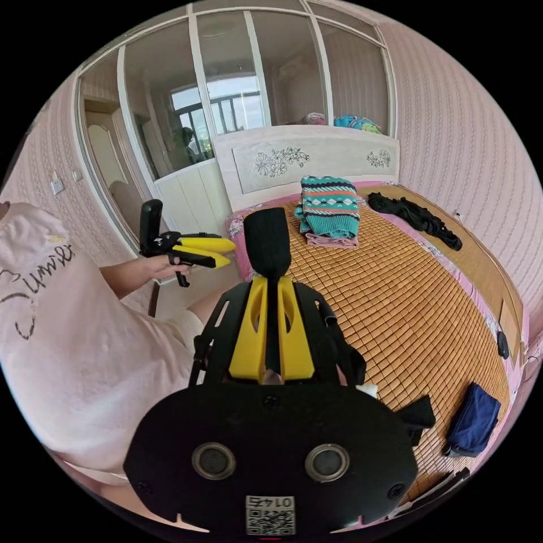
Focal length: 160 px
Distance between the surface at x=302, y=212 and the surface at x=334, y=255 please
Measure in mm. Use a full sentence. Going straight from the surface at x=302, y=212 to the surface at x=334, y=255 covers 252 millimeters.
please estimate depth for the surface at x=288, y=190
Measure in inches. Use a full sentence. The depth of the surface at x=288, y=190 is 46.1 inches.
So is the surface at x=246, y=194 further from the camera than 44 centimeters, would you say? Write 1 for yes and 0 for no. 1
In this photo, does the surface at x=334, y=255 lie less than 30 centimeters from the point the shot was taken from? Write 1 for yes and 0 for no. 0
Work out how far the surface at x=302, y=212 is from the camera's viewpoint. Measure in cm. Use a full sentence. Measured from the camera, the surface at x=302, y=212 is 71.0 centimeters away.
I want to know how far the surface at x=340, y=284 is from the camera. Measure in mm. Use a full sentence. The surface at x=340, y=284 lies at roughly 590 millimeters from the camera.
